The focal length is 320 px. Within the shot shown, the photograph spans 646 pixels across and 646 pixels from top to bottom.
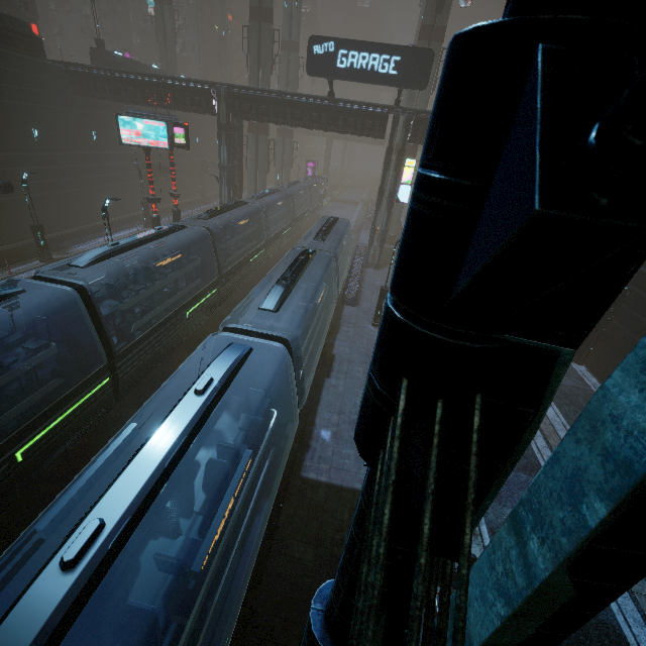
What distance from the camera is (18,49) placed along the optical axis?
22.2 metres

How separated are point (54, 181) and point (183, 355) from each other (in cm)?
2154

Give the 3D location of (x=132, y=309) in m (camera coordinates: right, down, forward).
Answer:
(-8.40, -0.60, 14.26)

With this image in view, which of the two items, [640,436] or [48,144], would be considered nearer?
[640,436]

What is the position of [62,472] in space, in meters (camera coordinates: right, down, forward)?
(-8.61, 4.95, 10.66)

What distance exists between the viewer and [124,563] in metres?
5.16

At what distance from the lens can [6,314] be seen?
30.0 feet

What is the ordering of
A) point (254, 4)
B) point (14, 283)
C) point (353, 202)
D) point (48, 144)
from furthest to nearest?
1. point (353, 202)
2. point (254, 4)
3. point (48, 144)
4. point (14, 283)

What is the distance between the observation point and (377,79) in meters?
20.3

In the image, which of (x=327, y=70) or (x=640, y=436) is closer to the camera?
(x=640, y=436)

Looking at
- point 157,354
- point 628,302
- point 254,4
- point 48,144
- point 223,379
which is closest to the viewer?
point 223,379

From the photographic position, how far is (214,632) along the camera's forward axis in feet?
19.4

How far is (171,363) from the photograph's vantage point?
16.1 m

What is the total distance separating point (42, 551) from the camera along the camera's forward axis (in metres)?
8.73

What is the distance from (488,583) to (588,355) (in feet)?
73.4

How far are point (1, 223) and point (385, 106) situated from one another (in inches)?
1128

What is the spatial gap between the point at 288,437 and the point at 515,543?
25.9ft

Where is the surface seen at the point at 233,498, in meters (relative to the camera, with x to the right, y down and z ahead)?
(-1.42, 2.78, 5.12)

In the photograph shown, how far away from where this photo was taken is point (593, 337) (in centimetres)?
1805

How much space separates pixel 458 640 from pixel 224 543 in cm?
562

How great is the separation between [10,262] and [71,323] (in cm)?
1699

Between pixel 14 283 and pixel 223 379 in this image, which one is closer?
pixel 223 379

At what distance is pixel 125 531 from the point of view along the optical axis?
386cm
